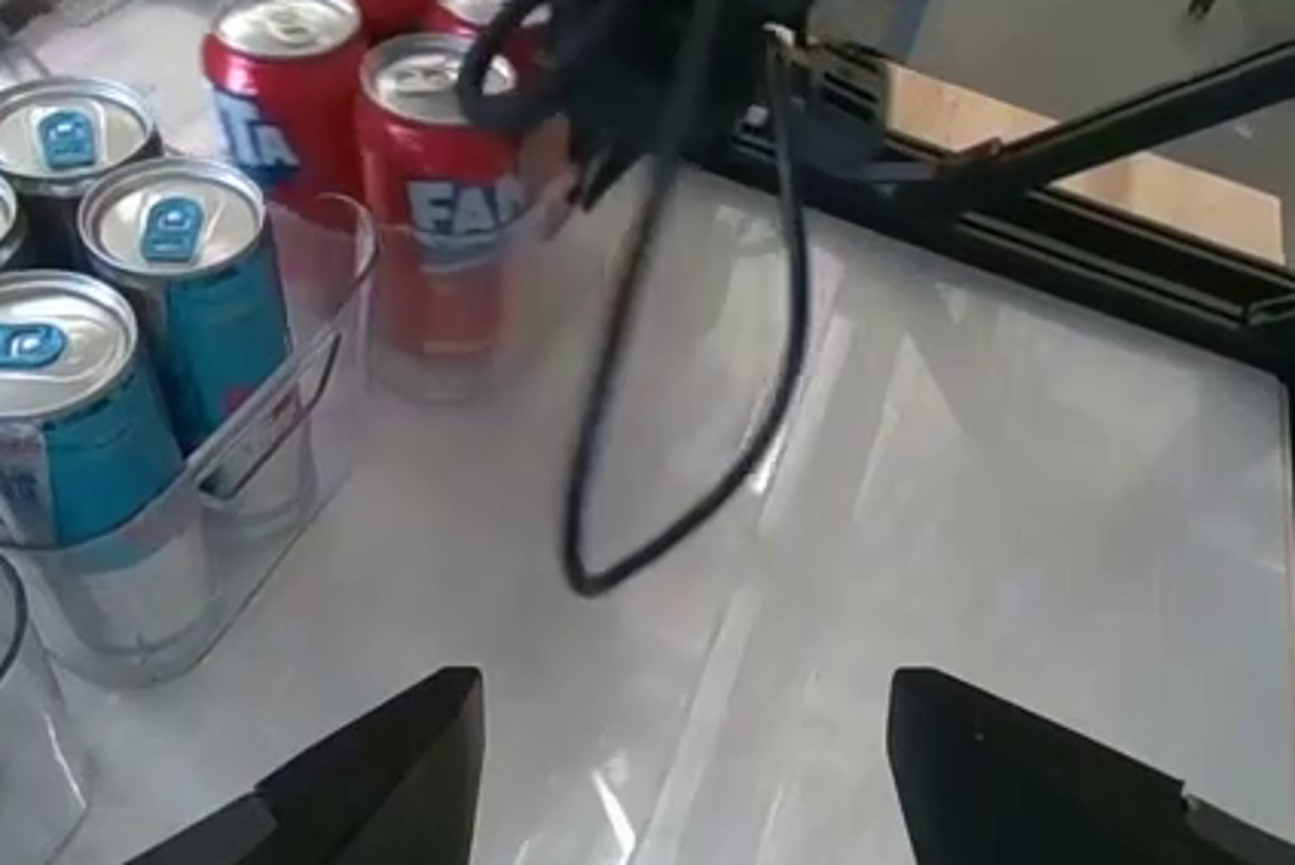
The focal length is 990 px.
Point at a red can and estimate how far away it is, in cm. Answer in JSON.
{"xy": [438, 166], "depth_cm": 34.1}
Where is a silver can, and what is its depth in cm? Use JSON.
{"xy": [32, 362], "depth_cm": 22.7}
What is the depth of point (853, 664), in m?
0.394
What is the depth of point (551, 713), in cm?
36.5
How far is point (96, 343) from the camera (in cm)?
23.4
